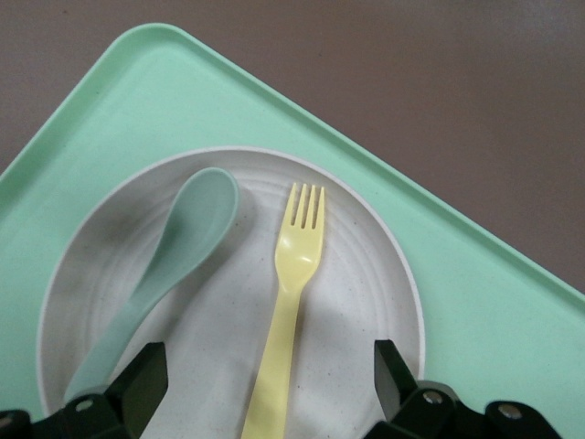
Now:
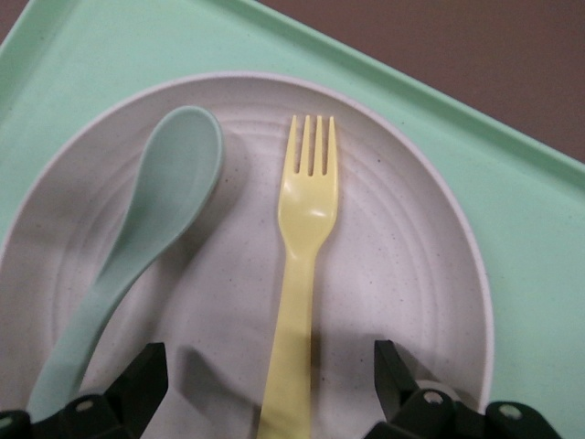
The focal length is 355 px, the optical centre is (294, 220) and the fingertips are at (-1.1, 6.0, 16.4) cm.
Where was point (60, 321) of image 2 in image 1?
[93, 324]
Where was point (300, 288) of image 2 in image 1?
[287, 315]
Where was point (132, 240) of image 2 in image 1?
[159, 265]
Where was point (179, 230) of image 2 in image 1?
[198, 261]
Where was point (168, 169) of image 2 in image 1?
[193, 213]
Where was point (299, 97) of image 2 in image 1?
[300, 170]
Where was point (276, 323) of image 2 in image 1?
[267, 340]
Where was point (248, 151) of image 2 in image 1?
[255, 203]
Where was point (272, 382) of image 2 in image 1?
[260, 385]
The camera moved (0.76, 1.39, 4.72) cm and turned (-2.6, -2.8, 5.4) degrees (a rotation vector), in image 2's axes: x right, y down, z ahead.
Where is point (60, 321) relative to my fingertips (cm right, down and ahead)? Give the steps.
In image 1: (93, 324)
Lens distortion: small
Corrected for the turn = (93, 324) rotated by (2.6, 2.8, -5.4) degrees = (127, 321)
Shift in x = 127 - 60 = 67 px
Pixels from centre = 127 - 294 = -167 px
Depth = (focal length · move right - pixels from centre · move ahead) / shift = (355 · 0.76 - (-167) · 4.72) / 67 = (269.8 - (-788.24)) / 67 = 1058.04 / 67 = 15.8 cm
Right of the camera ≈ -10.6 cm
Down from the camera ≈ 4.5 cm
From the fingertips = (right, down, depth) - fingertips = (-10.6, 4.5, 15.8) - (-1.1, 6.0, 16.4) = (-9.5, -1.5, -0.6) cm
Between the fingers? no
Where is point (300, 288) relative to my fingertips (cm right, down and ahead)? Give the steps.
In image 1: (287, 315)
Lens distortion: small
Corrected for the turn = (287, 315) rotated by (2.6, 2.8, -5.4) degrees = (312, 297)
Shift in x = 312 - 300 = 12 px
Pixels from centre = 312 - 294 = 18 px
Depth = (focal length · move right - pixels from centre · move ahead) / shift = (355 · 0.76 - 18 · 4.72) / 12 = (269.8 - 84.96) / 12 = 184.84 / 12 = 15.4 cm
Right of the camera = (x - centre x) · depth / focal length = (300 - 294) · 15.4 / 355 = 0.3 cm
Down from the camera = (y - centre y) · depth / focal length = (288 - 220) · 15.4 / 355 = 2.9 cm
From the fingertips = (right, down, depth) - fingertips = (0.3, 2.9, 15.4) - (-1.1, 6.0, 16.4) = (1.4, -3.1, -1.0) cm
Between the fingers? no
